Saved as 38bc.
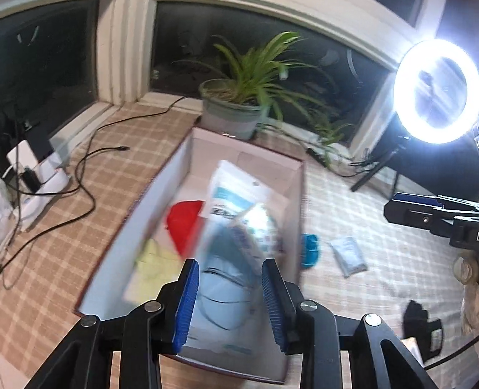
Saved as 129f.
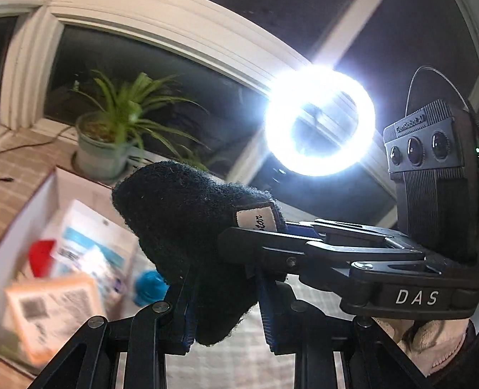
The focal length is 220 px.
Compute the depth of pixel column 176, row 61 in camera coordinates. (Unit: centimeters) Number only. 45.3
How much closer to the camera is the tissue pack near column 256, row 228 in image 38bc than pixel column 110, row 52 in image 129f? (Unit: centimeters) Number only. 14.7
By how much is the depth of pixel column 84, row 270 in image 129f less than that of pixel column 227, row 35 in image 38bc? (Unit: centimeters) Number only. 24.1
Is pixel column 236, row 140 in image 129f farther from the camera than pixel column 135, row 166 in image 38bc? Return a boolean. True
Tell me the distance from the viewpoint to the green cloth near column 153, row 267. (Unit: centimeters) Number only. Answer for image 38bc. 26.2
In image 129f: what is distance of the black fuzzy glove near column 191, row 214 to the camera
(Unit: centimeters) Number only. 11.1
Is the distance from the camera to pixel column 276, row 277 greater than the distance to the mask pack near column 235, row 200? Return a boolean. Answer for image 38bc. False
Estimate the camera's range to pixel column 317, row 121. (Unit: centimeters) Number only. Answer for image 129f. 56.3
